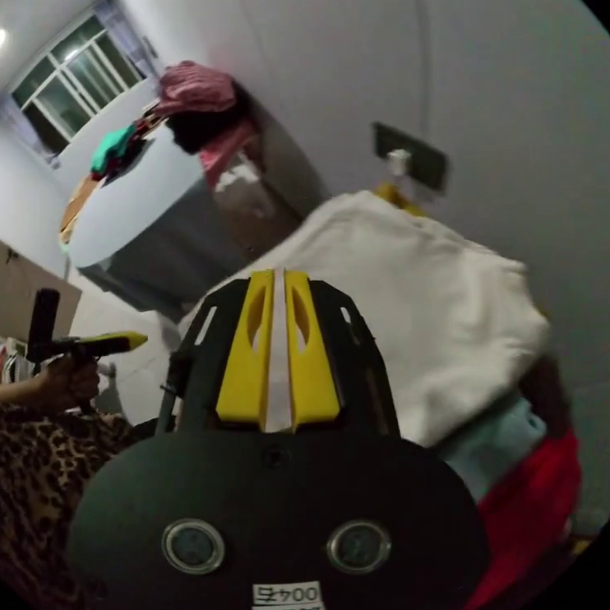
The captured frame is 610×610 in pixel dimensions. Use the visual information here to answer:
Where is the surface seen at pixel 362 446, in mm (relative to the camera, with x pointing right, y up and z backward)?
(15, -36, -51)

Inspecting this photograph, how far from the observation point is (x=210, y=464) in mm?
44

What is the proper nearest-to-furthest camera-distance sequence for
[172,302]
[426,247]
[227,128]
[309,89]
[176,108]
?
[426,247] < [309,89] < [176,108] < [227,128] < [172,302]

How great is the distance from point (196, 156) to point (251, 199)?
105.0 cm

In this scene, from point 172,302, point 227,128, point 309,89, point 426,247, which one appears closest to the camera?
point 426,247

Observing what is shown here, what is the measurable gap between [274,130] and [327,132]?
524 mm

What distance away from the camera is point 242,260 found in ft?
4.856

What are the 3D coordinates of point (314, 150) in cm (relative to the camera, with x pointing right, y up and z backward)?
(5.5, 68.1, -87.1)

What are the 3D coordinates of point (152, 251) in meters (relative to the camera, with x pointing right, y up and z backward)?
(-0.776, 0.265, -0.980)

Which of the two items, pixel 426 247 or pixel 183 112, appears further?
pixel 183 112

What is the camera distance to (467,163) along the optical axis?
36.4cm

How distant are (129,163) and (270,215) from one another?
123.0 cm

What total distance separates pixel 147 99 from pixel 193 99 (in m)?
4.027

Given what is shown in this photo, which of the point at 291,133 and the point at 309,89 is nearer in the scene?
the point at 309,89

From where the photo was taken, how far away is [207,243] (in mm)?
1183

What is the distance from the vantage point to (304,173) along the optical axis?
115.2 cm

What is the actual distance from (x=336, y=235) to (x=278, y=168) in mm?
1404

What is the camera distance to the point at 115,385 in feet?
5.312

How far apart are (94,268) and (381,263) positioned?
1.382m

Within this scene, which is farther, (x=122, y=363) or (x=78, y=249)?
(x=122, y=363)

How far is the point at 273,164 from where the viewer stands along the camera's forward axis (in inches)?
56.57

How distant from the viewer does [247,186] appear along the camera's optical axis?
2.011m

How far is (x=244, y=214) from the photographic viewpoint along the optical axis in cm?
186.0
